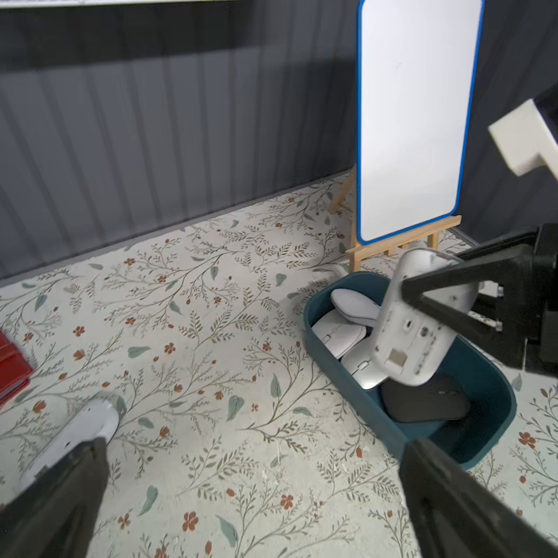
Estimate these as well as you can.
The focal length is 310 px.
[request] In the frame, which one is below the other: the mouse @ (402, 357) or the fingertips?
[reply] In the frame, the fingertips are below the mouse @ (402, 357).
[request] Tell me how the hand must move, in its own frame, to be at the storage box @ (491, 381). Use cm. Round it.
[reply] It's 29 cm right, 19 cm down and 22 cm forward.
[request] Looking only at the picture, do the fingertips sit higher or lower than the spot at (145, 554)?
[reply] The fingertips are higher in the picture.
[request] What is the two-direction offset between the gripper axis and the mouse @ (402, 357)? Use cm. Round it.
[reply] Aligning the claw with the mouse @ (402, 357) in the gripper's frame takes 12 cm right and 8 cm down.
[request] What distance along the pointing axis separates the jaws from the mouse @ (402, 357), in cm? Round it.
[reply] I'd say 13 cm.
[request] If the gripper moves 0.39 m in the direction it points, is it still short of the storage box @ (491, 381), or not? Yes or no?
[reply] no
